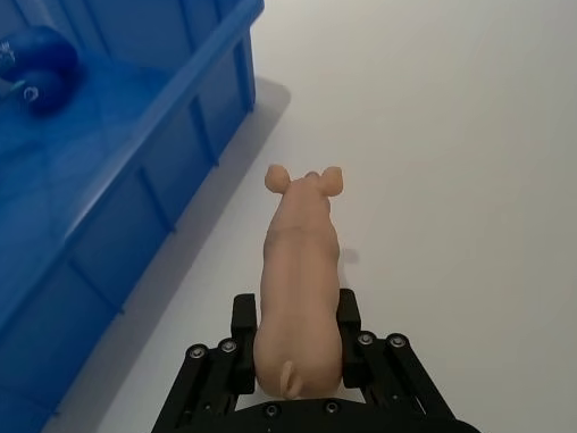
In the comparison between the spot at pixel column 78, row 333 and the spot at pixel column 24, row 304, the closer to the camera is the spot at pixel column 24, row 304.
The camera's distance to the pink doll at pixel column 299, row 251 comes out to 162 millimetres.
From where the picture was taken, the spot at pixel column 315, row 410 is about 116 millimetres away.
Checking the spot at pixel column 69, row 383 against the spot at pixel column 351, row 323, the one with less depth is the spot at pixel column 351, row 323.
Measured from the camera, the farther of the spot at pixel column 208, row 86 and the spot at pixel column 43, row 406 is the spot at pixel column 208, row 86.
